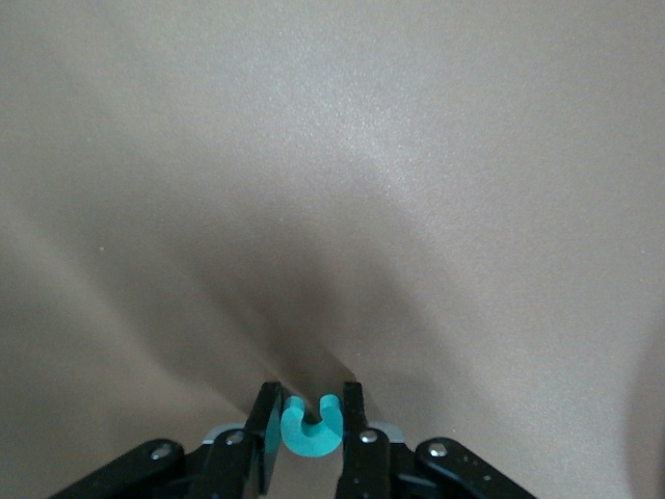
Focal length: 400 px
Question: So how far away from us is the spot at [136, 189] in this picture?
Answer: I'd estimate 143 mm.

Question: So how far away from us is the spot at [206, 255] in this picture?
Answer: I'd estimate 147 mm.

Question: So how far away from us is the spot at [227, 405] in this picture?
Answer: I'd estimate 156 mm.

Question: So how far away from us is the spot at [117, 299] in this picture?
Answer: I'd estimate 148 mm.

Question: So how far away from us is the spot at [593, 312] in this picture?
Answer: I'd estimate 155 mm.

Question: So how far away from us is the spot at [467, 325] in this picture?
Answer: I'd estimate 154 mm.

